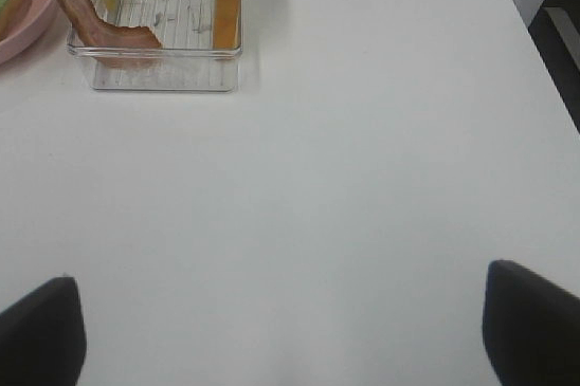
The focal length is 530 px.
<question>In the wrist camera image, does the gripper need to move up or down to point straight at the bacon at [96, 33]?
[A] down
[B] up</question>
<answer>[B]</answer>
<question>What left-right shift would put the TCP in line with the bacon at [96, 33]?
[A] 13.8 centimetres to the right
[B] 13.8 centimetres to the left</question>
<answer>[B]</answer>
<question>how much further does the gripper need to advance to be level with the bacon at [96, 33]
[A] 34.3 centimetres
[B] 69.5 centimetres</question>
<answer>[A]</answer>
